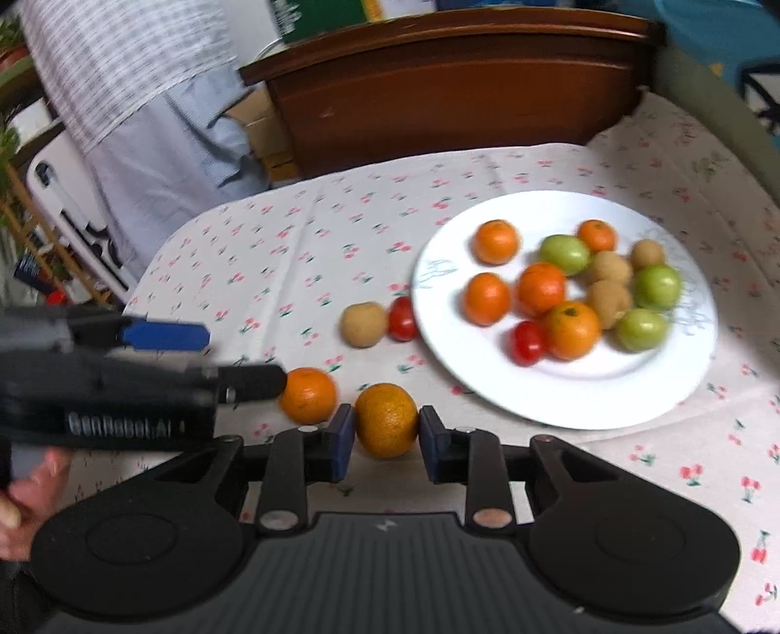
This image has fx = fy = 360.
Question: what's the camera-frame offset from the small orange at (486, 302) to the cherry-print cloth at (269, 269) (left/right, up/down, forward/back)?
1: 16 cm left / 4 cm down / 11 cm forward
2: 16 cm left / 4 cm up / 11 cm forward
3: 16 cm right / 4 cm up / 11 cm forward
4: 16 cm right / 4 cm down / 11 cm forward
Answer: 2

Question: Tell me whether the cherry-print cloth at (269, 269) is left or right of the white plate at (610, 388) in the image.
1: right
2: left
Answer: 2

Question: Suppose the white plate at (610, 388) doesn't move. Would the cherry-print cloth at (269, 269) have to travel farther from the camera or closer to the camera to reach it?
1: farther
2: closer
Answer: 2

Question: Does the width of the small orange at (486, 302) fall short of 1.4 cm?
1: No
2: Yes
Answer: 1

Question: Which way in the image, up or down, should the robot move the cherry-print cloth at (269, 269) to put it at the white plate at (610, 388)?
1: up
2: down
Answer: 2

